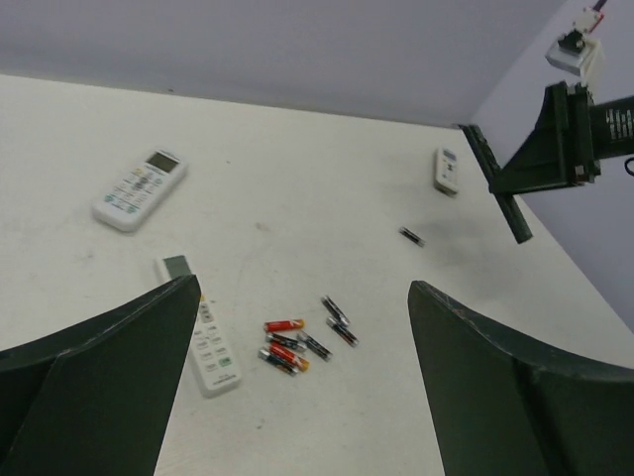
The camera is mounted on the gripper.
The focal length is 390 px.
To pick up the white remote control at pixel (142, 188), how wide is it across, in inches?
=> around 1.9 in
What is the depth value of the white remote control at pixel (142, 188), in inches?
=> around 16.9 in
